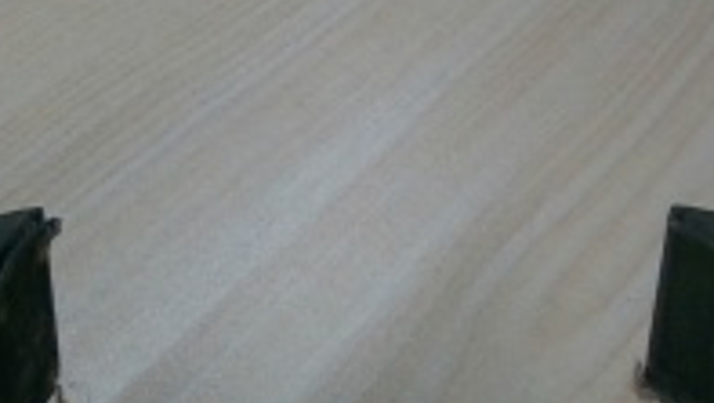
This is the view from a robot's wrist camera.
more distant of pixel (244, 12) / pixel (451, 324) = pixel (244, 12)
pixel (121, 81) to pixel (462, 237) dist = 7 centimetres
3D distance between pixel (244, 12) and pixel (389, 59) = 3 centimetres
